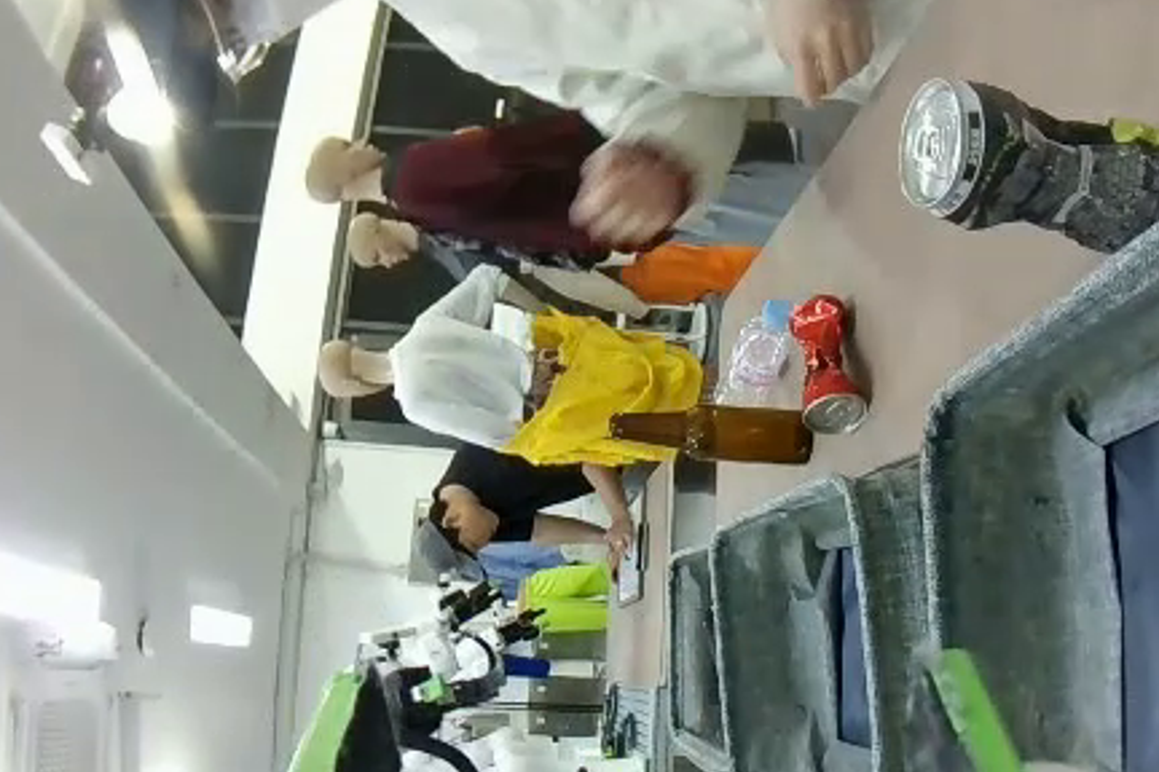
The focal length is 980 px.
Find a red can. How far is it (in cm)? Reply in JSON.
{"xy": [833, 406], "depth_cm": 78.2}
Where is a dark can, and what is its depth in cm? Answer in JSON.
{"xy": [988, 159], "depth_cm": 35.3}
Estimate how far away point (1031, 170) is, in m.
0.361
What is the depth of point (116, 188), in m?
3.040
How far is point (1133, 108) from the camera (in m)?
0.417
